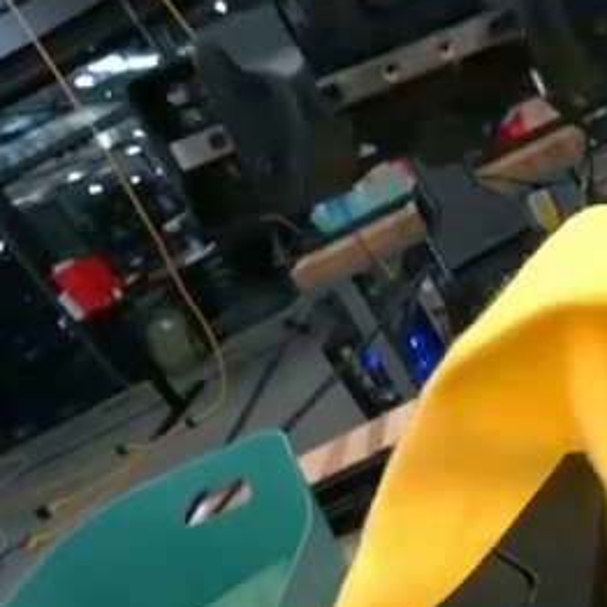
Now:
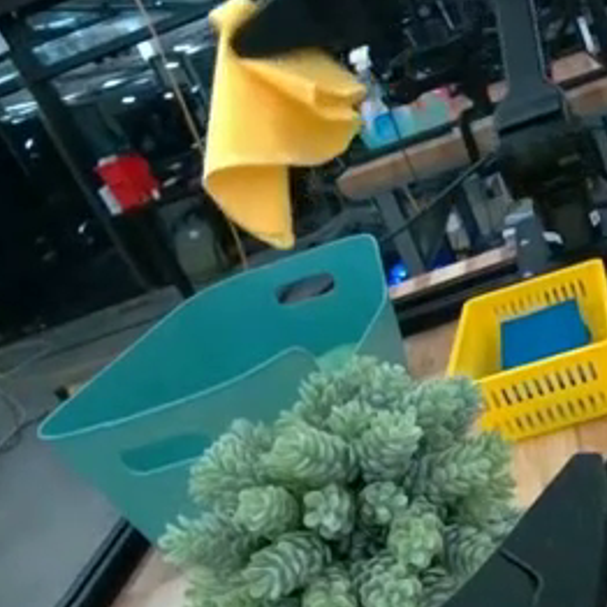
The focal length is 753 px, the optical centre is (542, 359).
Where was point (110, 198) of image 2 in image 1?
[70, 304]
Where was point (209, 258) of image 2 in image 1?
[185, 347]
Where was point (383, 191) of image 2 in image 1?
[341, 279]
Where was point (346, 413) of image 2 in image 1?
out of view
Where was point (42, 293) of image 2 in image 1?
[17, 405]
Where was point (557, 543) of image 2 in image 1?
on the gripper
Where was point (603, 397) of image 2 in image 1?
out of view
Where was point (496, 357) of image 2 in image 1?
hidden
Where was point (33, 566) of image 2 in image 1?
out of view
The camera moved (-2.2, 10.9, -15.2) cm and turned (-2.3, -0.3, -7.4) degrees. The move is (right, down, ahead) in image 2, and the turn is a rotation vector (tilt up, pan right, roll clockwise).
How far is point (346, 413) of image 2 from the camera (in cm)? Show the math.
Same point in image 1: out of view, so can't triangulate
Depth ≈ 28.8 cm
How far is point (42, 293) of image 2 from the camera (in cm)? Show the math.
Same point in image 1: (17, 405)
Lens distortion: too large to triangulate
Depth ≈ 495.4 cm
